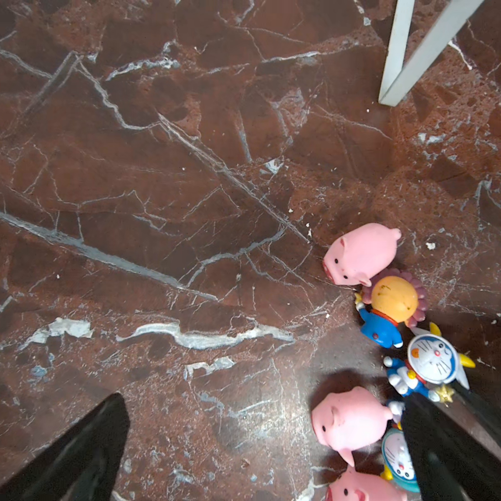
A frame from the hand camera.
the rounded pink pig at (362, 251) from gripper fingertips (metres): 0.11
